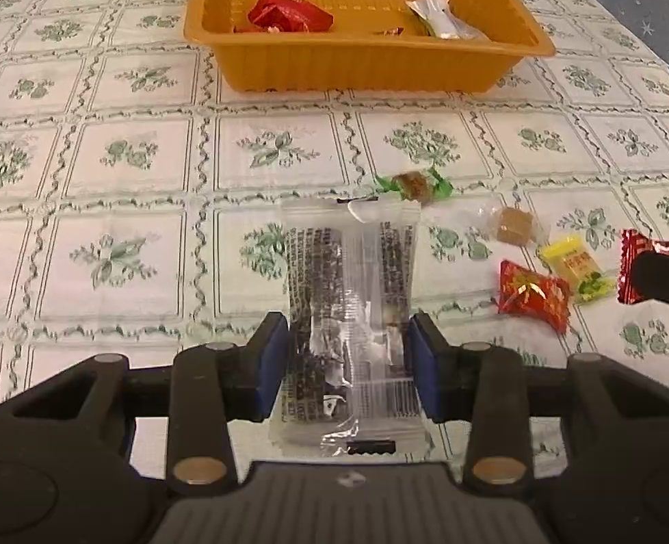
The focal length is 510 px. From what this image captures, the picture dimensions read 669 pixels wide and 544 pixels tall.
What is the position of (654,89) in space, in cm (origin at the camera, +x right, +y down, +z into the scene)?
(33.9, -18.1, 43.7)

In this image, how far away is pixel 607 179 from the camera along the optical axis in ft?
1.139

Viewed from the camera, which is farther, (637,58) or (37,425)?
(637,58)

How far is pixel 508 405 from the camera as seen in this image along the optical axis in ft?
0.262

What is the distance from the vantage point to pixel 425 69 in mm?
352

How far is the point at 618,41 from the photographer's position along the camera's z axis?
482mm

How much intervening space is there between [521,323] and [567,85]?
0.272m

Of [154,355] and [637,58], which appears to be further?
[637,58]

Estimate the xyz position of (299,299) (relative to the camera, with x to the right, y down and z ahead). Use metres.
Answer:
(-0.011, 0.008, 0.153)

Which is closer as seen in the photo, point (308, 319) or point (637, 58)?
point (308, 319)

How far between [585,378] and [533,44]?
1.122 feet

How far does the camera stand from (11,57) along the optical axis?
0.364 m

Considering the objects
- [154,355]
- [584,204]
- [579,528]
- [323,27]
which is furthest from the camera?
[323,27]

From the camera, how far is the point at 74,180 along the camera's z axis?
299 mm

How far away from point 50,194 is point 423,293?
0.240 meters

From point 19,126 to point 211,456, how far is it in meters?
0.361

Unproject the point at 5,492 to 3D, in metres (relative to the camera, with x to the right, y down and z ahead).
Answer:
(-0.043, 0.031, 0.053)

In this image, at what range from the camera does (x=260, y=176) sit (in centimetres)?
31.8

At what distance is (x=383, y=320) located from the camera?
149mm

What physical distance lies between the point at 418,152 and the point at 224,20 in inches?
8.05

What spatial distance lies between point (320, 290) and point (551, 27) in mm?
484

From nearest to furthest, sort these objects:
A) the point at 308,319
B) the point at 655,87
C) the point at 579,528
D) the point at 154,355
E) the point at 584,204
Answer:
the point at 579,528, the point at 308,319, the point at 154,355, the point at 584,204, the point at 655,87

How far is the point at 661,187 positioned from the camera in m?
0.349
